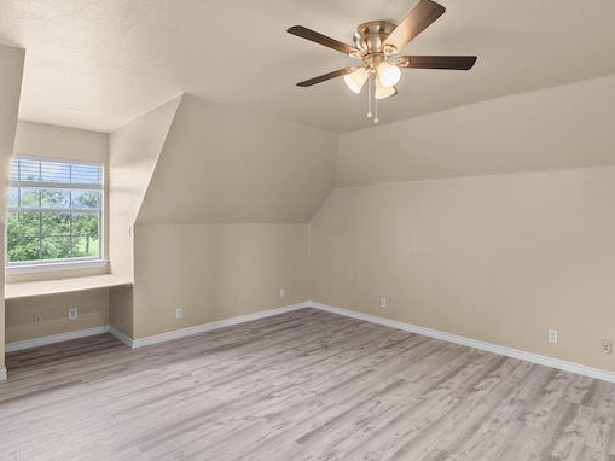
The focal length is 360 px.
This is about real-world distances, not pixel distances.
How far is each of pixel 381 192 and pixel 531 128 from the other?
204cm

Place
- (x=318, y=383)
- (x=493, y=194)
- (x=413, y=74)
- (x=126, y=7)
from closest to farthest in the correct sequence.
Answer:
(x=126, y=7)
(x=413, y=74)
(x=318, y=383)
(x=493, y=194)

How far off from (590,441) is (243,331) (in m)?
3.63

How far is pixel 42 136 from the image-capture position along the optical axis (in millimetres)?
4325

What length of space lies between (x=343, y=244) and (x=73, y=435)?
3775 millimetres

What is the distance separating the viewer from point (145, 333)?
13.8 ft

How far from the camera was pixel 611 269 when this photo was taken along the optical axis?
10.1 ft

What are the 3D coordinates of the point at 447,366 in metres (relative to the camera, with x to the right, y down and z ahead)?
(1.39, 1.34, 3.49)

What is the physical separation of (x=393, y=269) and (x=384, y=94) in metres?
2.90

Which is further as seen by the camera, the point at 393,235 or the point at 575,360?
the point at 393,235

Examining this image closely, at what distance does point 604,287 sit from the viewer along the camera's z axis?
3.13 m

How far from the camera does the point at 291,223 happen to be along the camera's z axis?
573 centimetres

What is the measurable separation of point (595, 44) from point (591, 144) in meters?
1.17

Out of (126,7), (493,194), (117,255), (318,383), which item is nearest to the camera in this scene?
(126,7)

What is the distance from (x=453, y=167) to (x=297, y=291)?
3.04m

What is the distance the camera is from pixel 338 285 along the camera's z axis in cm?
550

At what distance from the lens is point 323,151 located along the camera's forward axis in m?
4.77

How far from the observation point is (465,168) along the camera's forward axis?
397 centimetres

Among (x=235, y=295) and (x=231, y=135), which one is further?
(x=235, y=295)

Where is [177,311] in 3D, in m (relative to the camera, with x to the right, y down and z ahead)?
(-1.55, 0.98, 4.47)

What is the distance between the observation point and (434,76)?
273 cm

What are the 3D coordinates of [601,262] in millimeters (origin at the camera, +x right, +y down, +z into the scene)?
(2682, 293, 3139)
